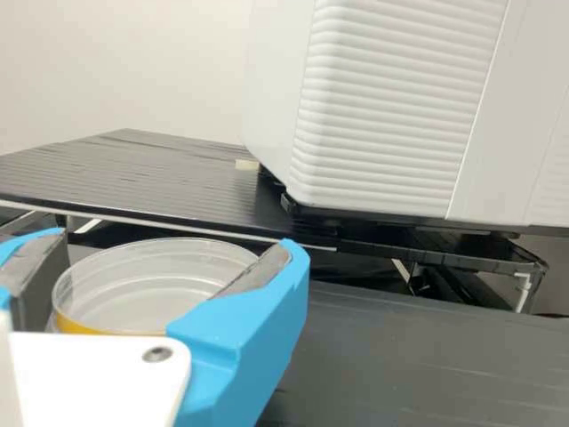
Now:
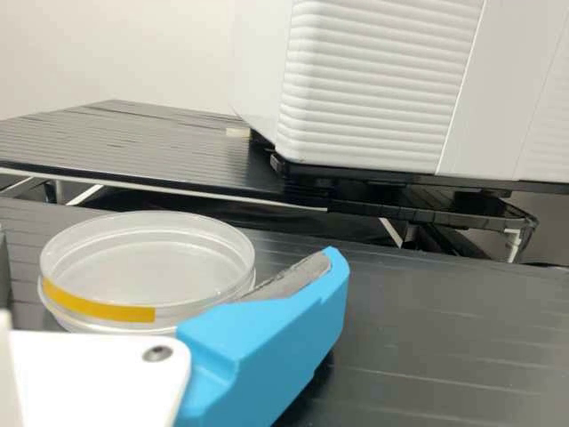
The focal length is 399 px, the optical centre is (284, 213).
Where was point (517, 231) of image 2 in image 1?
[527, 275]
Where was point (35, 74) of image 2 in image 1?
[51, 103]
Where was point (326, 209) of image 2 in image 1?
[335, 249]
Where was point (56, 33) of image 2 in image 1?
[74, 65]
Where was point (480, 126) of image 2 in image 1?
[489, 173]
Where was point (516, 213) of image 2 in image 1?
[527, 256]
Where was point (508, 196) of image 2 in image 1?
[517, 238]
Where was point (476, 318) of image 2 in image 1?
[489, 377]
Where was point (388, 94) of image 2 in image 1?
[398, 142]
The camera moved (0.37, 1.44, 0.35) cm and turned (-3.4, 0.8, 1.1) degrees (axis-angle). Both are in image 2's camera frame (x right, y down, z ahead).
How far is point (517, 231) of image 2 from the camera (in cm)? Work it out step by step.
Match in image 1: (527, 275)
Lens distortion: small
Without the rotation = (527, 275) rotated by (3.4, -0.8, -1.1) degrees = (519, 246)
Parallax in y = 246 - 231 = 15 px
Pixels from centre = 246 - 213 = 33 px
Depth = (focal length × move down - pixels from centre × move ahead) / parallax = (399 × 1.44 - 33 × 0.35) / 15 = (574.56 - 11.55) / 15 = 563.01 / 15 = 37.5 cm
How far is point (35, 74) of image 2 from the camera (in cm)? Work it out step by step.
Match in image 1: (51, 103)
Lens distortion: small
Without the rotation = (51, 103) rotated by (3.4, -0.8, -1.1) degrees = (37, 81)
Parallax in y = 81 - 74 = 7 px, too small to triangulate
Depth by eye ≈ 87.5 cm
